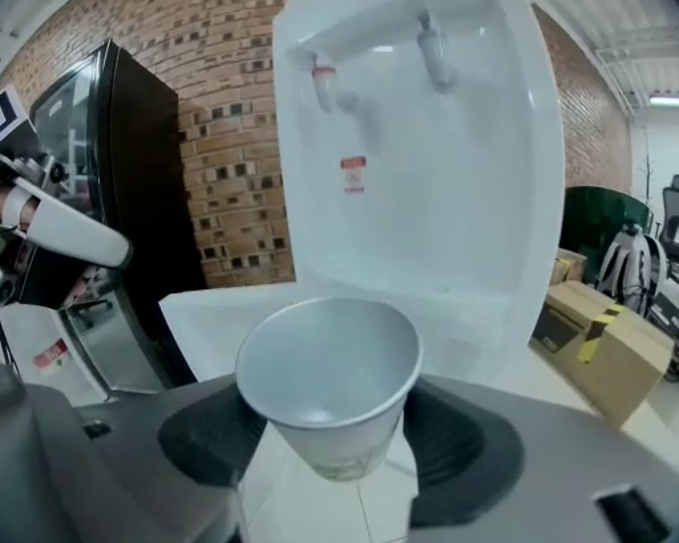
<question>From the camera, how far is the white paper cup located at (328, 377)?</question>
<answer>10.2 centimetres from the camera.</answer>
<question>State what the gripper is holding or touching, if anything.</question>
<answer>The gripper is holding a pale, empty-looking cup between its dark fingers.</answer>
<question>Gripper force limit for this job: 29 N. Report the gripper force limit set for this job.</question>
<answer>The gripper force limit is 29 N.</answer>
<question>does the camera sit more than 30 centimetres from pixel (437, 207)</question>
<answer>No</answer>
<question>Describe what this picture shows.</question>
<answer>A wrist or gripper camera looks out at a white water dispenser in a room with brick walls, with a dark glass-fronted cabinet on the left and cardboard boxes and a backpack on the right.</answer>
